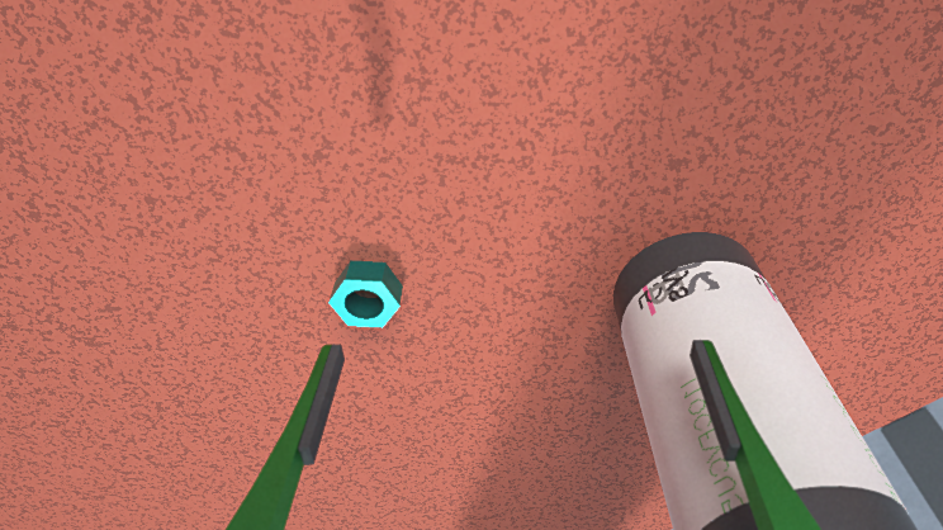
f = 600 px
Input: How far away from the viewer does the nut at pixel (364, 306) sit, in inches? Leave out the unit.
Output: 7.8
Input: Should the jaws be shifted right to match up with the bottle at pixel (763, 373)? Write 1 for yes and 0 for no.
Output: 1
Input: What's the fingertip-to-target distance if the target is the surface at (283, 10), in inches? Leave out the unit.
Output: 3.9
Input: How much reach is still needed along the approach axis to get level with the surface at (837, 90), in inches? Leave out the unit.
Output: 2.2
